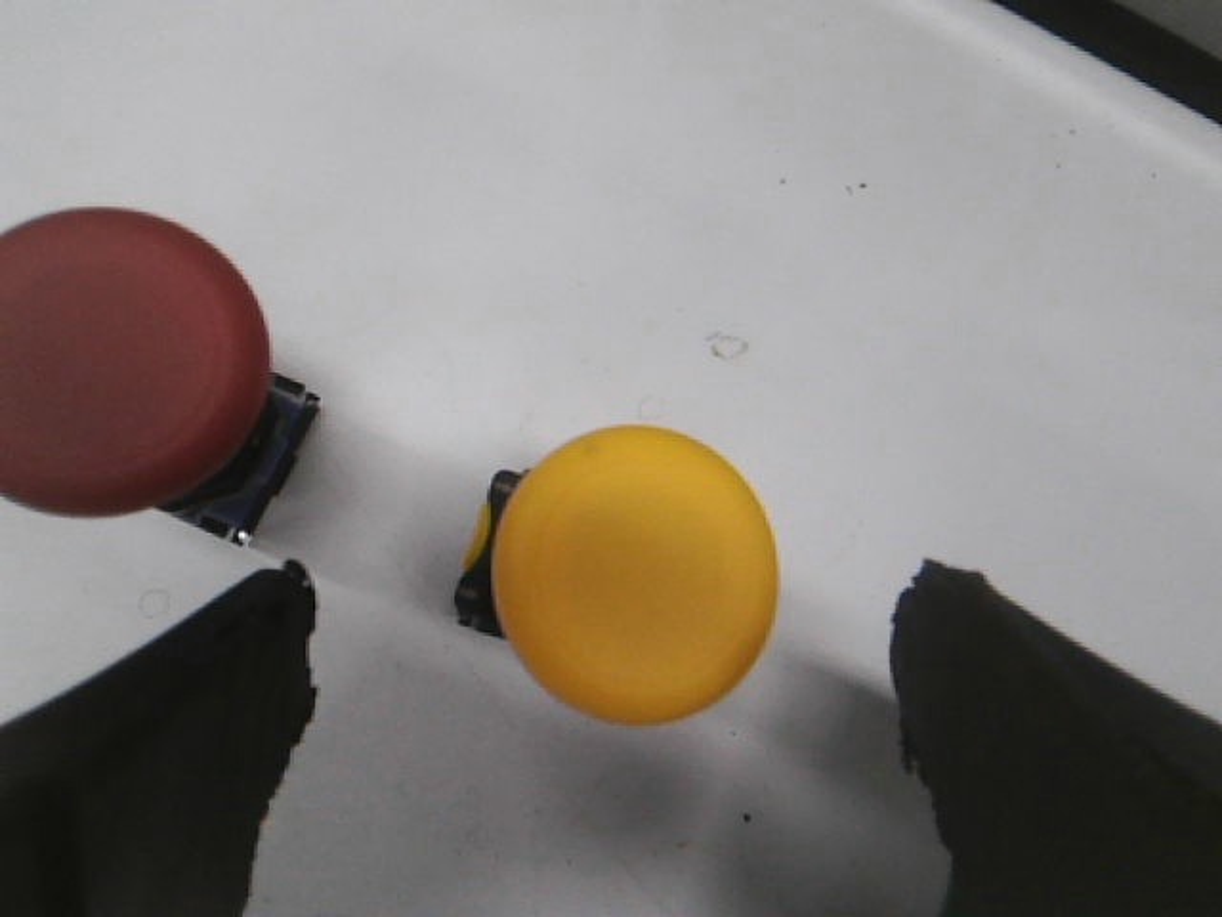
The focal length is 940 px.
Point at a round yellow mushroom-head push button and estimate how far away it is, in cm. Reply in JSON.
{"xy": [634, 575], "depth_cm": 12.3}
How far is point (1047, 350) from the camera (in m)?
0.229
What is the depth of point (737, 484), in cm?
13.0
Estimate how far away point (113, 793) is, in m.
0.070
